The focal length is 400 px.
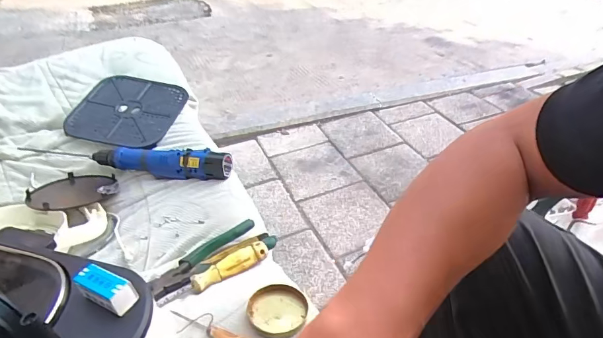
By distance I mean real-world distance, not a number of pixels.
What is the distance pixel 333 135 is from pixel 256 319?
108.8 centimetres

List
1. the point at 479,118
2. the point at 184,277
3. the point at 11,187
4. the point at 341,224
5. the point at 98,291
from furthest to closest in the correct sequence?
1. the point at 479,118
2. the point at 341,224
3. the point at 11,187
4. the point at 184,277
5. the point at 98,291

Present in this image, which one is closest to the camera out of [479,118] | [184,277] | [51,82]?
[184,277]

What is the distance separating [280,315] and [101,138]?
57.1 cm

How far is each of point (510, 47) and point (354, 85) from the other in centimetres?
105.7

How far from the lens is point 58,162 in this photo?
76.7cm

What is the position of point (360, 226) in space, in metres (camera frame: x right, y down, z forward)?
(0.169, 0.165, 1.148)

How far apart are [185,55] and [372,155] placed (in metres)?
1.097

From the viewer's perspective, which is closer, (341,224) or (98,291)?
(98,291)

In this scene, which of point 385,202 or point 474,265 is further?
point 385,202

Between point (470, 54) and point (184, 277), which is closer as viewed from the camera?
point (184, 277)

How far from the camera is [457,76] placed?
184.7 centimetres

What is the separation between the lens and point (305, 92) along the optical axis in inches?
64.93

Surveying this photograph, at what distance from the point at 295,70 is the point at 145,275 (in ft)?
4.551

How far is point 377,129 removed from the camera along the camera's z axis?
1.499 m

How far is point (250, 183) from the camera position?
128.5 centimetres

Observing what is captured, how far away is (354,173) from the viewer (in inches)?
51.89

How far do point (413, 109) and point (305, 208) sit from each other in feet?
2.351

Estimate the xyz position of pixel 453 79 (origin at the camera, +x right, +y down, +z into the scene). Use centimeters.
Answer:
(69.1, -40.8, 182.7)

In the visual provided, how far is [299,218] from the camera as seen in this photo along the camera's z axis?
3.847 feet

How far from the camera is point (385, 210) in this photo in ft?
3.919

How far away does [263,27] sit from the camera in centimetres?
219.1

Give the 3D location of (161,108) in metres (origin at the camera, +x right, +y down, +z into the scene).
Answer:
(-0.304, -0.131, 0.873)
